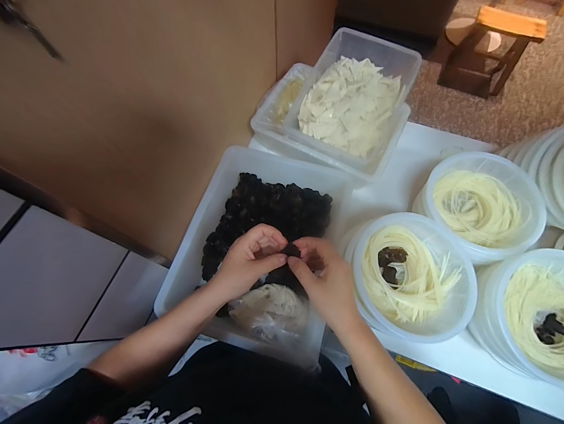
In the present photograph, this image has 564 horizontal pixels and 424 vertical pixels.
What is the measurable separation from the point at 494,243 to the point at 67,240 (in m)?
0.69

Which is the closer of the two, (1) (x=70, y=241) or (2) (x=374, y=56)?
(1) (x=70, y=241)

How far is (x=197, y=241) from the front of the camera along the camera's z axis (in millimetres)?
489

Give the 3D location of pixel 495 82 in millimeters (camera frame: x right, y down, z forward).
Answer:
(1584, -962, 1917)

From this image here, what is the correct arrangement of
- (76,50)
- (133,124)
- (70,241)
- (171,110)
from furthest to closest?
(70,241), (171,110), (133,124), (76,50)

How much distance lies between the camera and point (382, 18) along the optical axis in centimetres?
216.5

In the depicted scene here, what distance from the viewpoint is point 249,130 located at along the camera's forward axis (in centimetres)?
63.5

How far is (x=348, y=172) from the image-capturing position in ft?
1.73

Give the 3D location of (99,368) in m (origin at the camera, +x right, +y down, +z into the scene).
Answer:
(-0.212, 0.181, 0.299)

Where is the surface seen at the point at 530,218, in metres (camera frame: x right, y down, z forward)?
(0.428, 0.010, 0.445)

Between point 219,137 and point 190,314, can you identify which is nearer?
point 190,314

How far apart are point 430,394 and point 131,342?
1301 mm

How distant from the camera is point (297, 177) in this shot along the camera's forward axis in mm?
585

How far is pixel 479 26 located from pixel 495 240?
6.592 feet

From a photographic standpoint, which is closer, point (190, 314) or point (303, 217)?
point (190, 314)

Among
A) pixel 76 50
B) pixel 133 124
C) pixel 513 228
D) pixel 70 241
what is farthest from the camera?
pixel 513 228

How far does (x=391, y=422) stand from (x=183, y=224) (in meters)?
0.40

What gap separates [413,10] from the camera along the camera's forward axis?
6.691 feet

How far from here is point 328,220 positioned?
539mm

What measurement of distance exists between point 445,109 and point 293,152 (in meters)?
1.85

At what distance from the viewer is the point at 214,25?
14.55 inches

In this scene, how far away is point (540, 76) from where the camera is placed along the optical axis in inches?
75.99

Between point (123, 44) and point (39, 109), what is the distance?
0.10 meters
